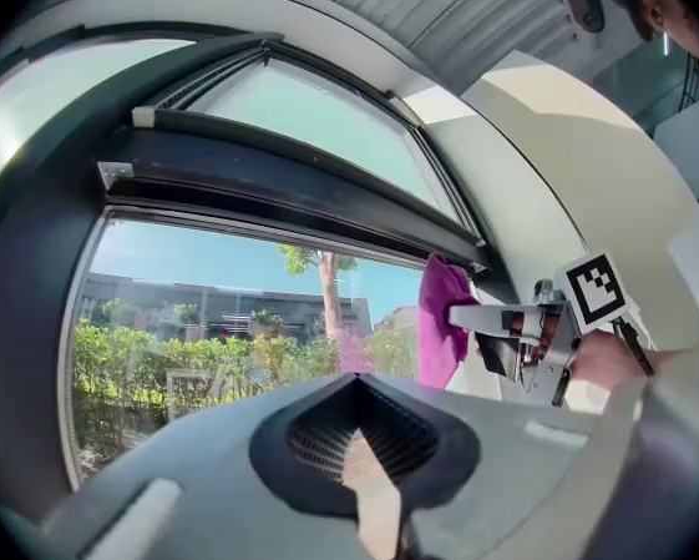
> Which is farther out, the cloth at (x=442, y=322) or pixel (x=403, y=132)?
pixel (x=403, y=132)
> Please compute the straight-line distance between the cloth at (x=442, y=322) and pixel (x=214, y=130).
37cm
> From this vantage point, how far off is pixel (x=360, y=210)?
29cm
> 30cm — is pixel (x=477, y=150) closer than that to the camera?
no
